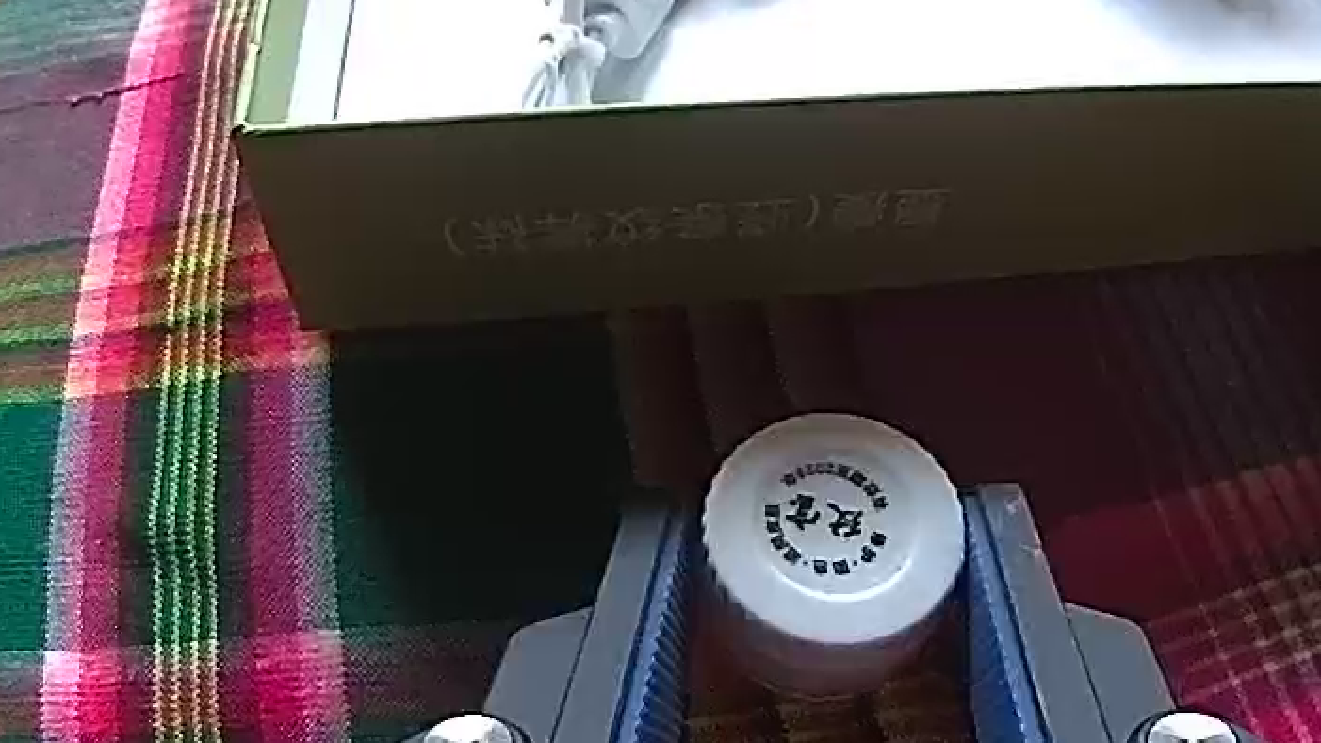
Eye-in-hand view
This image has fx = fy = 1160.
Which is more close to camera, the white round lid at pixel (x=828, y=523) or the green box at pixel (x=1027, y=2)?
I'd say the white round lid.
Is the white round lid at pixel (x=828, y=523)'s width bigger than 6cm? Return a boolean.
false
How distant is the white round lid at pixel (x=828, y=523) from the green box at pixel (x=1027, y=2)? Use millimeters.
Roughly 114mm.
